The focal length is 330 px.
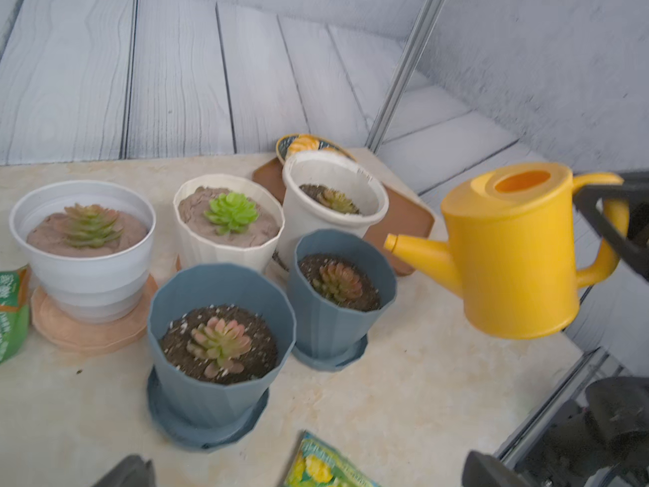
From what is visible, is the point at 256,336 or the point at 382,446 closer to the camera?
the point at 256,336

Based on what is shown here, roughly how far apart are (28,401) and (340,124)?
83.4cm

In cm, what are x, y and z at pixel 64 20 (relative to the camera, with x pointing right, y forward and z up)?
(-37.1, 47.5, 29.4)

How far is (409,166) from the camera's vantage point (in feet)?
3.163

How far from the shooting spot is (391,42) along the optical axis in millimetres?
868

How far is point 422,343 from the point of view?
1.796 ft

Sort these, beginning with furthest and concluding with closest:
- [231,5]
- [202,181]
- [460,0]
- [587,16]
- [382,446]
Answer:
[460,0] → [587,16] → [231,5] → [202,181] → [382,446]

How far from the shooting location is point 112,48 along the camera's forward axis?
0.527 meters

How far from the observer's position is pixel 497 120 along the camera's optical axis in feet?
2.627

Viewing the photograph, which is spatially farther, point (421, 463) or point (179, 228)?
point (421, 463)

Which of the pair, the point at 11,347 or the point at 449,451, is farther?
the point at 449,451

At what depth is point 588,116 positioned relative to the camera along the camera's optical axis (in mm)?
686

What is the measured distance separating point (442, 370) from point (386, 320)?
0.108 meters

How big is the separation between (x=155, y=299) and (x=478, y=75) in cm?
82.1

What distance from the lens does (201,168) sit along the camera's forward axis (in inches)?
26.29

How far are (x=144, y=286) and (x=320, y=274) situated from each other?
23.6 cm

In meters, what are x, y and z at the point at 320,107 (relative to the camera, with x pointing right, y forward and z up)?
(-0.013, 0.853, 0.306)

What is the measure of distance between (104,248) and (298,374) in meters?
0.269

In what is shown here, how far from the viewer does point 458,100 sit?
85.4 cm

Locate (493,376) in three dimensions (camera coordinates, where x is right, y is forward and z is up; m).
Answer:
(0.275, 0.556, -0.206)

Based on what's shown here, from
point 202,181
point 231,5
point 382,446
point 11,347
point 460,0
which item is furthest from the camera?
point 460,0

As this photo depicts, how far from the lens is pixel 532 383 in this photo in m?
0.579

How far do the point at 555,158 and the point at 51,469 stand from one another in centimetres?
91.8
